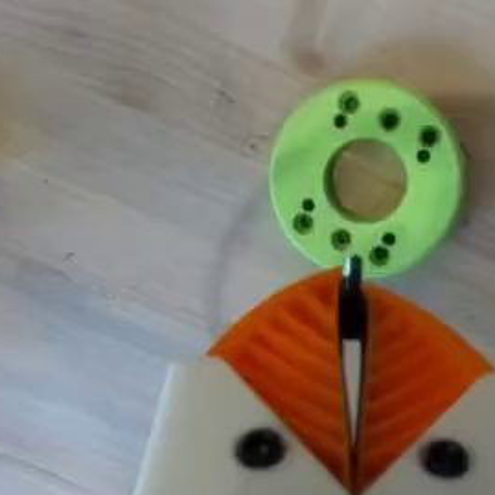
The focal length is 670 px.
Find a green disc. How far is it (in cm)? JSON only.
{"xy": [361, 109], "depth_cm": 29.7}
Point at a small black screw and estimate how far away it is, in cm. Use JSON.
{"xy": [260, 449], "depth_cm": 12.1}
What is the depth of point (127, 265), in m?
0.343
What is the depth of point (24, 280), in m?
0.350
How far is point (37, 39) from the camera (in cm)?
32.4
